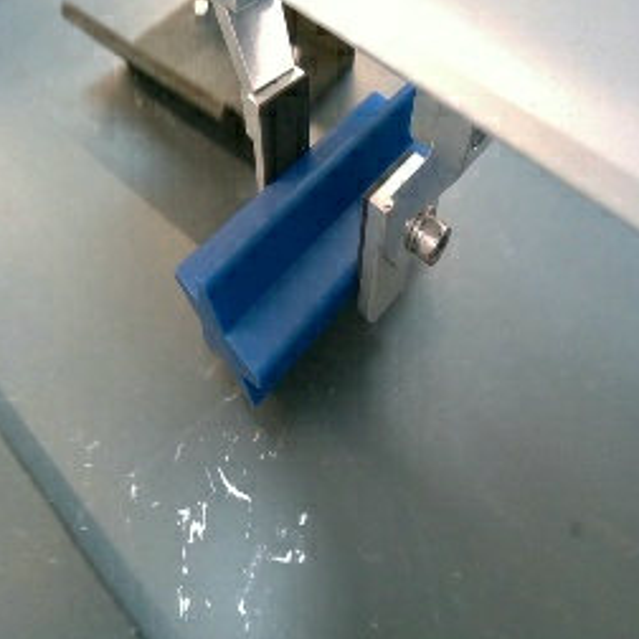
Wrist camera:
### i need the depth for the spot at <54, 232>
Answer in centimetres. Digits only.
18.5

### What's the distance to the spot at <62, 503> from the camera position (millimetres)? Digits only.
132

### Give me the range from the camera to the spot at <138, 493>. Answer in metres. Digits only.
0.134

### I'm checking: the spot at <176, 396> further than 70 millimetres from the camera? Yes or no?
yes

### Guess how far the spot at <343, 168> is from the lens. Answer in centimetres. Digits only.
13.4

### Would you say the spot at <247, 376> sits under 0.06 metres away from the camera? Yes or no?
no

